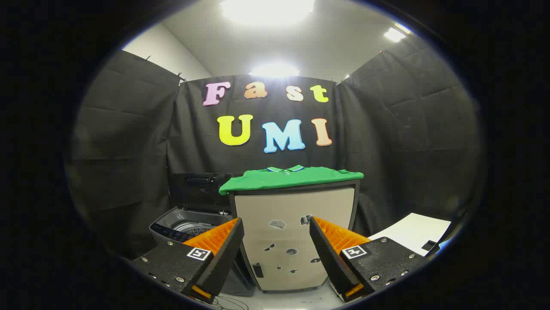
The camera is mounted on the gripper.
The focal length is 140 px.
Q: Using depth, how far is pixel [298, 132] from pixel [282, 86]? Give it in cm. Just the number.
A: 62.0
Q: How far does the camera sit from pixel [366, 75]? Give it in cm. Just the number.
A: 80.0
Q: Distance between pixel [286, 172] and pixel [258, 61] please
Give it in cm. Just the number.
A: 280.0
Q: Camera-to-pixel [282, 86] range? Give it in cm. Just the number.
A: 127.1
